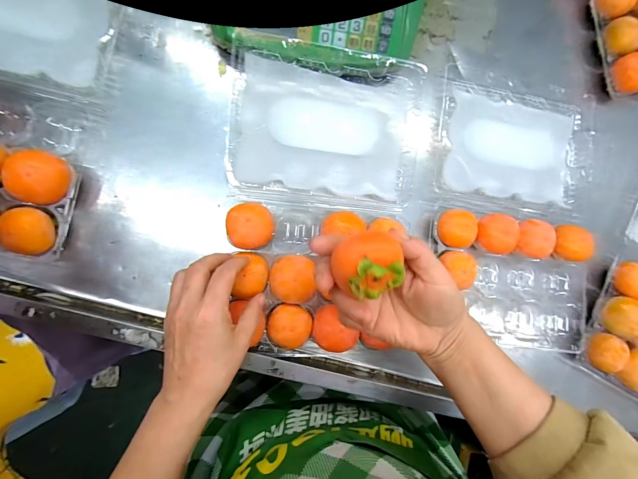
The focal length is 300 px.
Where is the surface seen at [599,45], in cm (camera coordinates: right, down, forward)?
(40.0, -27.6, 43.4)

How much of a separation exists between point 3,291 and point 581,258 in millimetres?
662

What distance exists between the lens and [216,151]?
36.8cm

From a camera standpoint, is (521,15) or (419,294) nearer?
(419,294)

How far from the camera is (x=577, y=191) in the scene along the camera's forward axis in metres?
0.432

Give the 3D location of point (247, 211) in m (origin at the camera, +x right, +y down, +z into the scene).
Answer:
(-0.076, -0.029, 0.325)

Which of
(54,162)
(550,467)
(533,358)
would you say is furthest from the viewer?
(533,358)

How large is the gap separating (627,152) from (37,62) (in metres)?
0.773

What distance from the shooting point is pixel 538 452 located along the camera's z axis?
229 mm

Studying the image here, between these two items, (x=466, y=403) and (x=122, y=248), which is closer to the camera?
(x=466, y=403)

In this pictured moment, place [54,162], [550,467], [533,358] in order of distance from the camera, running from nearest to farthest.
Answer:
[550,467]
[54,162]
[533,358]

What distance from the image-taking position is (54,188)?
1.002 ft

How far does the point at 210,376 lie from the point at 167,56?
362 millimetres

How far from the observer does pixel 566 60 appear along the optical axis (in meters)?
0.447

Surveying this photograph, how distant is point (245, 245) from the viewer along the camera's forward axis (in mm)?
325

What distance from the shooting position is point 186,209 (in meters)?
0.365

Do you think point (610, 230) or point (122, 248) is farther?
point (610, 230)

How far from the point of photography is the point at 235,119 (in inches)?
13.34

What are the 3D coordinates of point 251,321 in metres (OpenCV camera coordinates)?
(-0.065, 0.079, 0.295)

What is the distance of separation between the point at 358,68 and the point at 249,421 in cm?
46.6

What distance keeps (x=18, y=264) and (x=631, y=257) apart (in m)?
0.770

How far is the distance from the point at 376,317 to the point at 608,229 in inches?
16.43

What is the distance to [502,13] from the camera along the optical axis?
1.416 ft
